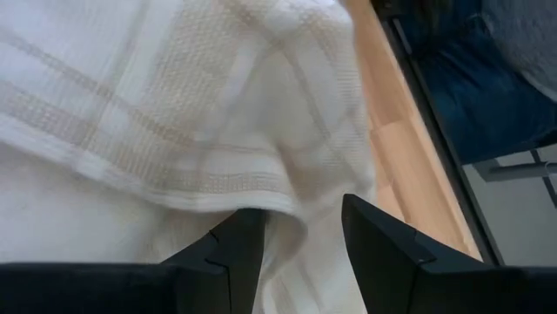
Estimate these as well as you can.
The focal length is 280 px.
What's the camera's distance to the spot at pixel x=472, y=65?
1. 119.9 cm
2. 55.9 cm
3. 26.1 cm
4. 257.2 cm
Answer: 2. 55.9 cm
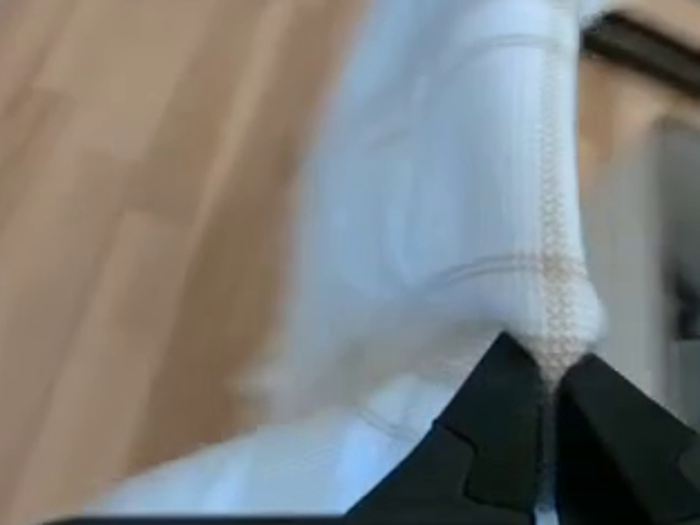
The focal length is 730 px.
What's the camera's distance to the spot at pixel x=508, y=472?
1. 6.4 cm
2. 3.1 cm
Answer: 1. 6.4 cm
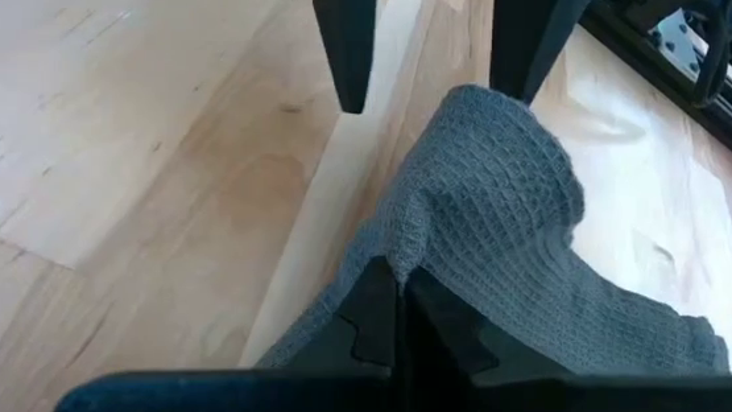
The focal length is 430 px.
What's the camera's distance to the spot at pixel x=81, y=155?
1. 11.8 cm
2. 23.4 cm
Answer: 1. 11.8 cm
